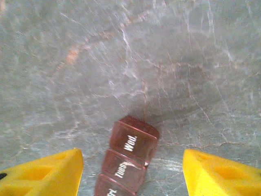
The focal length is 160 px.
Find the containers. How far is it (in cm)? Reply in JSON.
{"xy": [129, 160], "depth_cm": 13.6}
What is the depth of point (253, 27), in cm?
11.1
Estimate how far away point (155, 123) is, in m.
0.147
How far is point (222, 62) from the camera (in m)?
0.121
